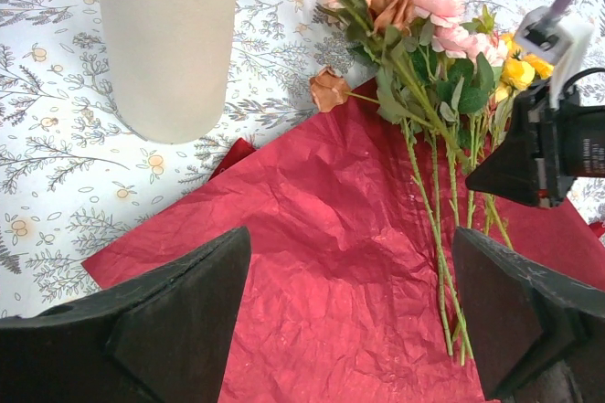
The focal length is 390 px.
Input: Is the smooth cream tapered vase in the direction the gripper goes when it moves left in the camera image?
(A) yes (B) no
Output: (A) yes
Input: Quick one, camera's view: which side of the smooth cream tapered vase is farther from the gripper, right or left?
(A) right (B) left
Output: (B) left
